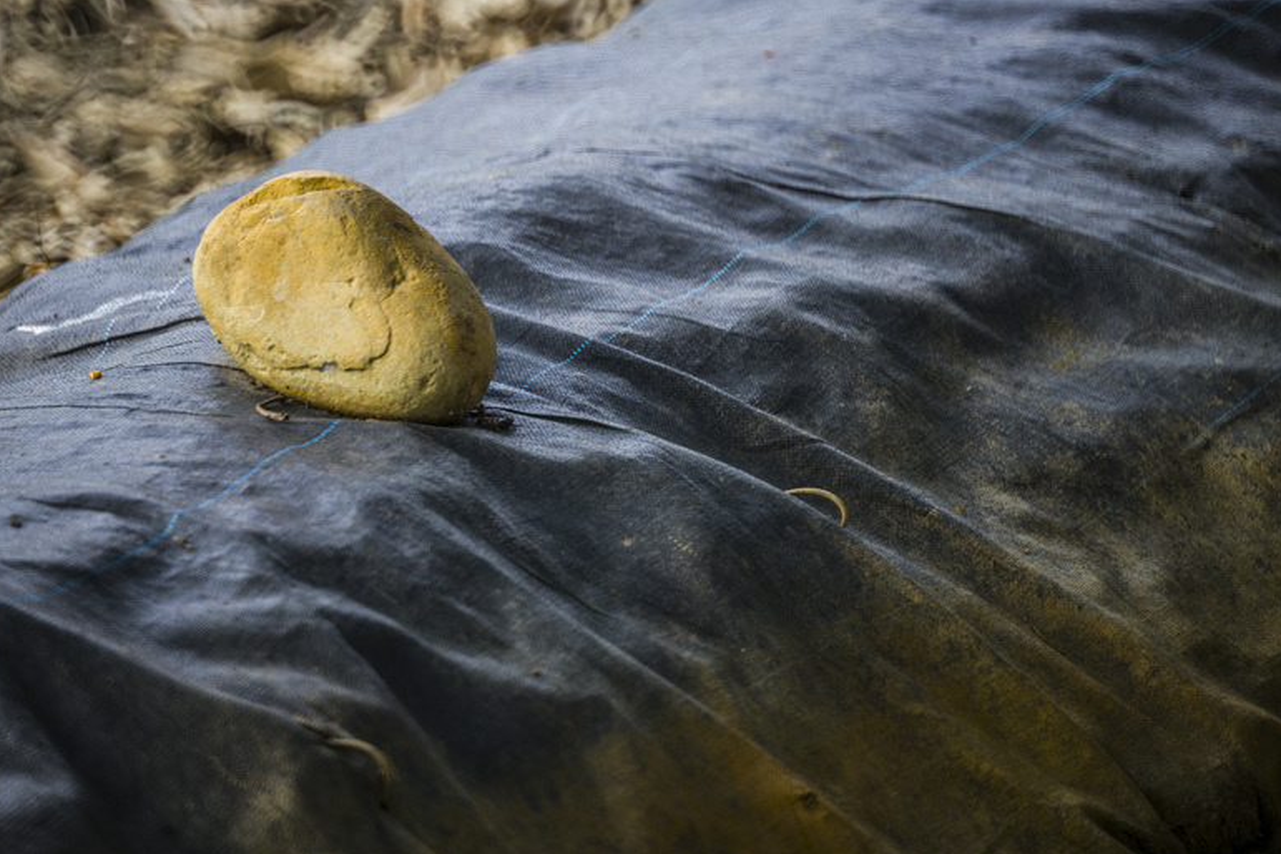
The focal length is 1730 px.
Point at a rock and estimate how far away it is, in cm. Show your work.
Pixel: (344, 301)
Endpoints: (208, 225), (487, 384)
Size in the image = √((487 − 208)² + (384 − 225)²) = 321 px
Actual size ≈ 13.0 cm
Distance from the camera = focal length × actual size / size in the image = 1730 × 13.0 / 321 = 70.1 cm
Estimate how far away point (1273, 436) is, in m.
0.832
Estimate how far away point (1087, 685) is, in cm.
72.2
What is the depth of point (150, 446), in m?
0.685
